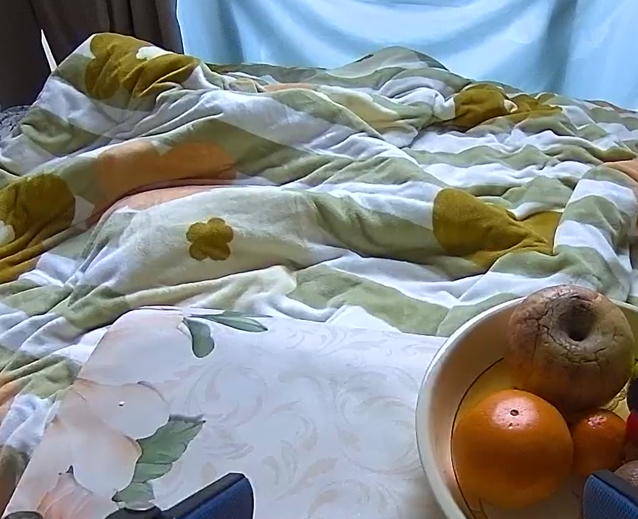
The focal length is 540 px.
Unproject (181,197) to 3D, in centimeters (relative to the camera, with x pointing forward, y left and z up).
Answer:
(78.4, 20.4, 9.6)

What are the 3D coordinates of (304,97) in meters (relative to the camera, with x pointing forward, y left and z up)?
(0.915, 0.033, 0.283)

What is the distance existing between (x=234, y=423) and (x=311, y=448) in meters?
0.050

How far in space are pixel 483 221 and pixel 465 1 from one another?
0.894 meters

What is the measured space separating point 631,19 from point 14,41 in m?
1.668

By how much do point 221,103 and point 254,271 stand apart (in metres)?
0.326

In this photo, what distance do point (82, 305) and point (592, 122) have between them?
97.6cm

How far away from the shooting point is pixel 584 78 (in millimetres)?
1306

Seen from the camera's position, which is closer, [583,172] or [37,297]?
[37,297]

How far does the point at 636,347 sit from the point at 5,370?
710 millimetres

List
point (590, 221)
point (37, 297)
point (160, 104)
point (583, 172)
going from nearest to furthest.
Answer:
point (590, 221), point (37, 297), point (583, 172), point (160, 104)

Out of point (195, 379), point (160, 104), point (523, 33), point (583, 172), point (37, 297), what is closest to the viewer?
point (195, 379)

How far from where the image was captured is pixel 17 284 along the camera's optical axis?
0.762m

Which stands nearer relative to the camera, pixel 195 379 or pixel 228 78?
pixel 195 379

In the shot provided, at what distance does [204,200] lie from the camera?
0.761m

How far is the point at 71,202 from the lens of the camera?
2.802ft

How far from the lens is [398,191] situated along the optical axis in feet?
2.433

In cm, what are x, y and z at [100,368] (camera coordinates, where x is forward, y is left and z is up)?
(34.4, 15.1, -6.8)

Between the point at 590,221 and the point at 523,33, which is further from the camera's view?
the point at 523,33

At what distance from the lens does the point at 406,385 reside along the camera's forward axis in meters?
0.312

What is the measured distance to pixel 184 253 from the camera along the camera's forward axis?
0.709m

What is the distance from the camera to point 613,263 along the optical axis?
0.600 m

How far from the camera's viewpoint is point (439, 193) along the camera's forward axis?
715 mm
